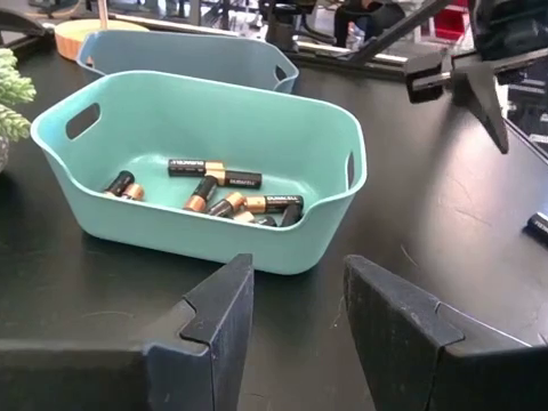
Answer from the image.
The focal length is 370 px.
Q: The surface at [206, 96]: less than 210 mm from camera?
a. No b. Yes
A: a
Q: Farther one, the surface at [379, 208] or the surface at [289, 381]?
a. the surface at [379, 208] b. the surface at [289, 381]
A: a
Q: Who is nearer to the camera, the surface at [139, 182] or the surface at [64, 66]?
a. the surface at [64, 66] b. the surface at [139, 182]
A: b
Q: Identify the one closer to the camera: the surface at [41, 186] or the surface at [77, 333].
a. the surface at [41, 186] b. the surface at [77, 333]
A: b
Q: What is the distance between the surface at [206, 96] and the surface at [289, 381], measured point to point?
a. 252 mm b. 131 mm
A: a
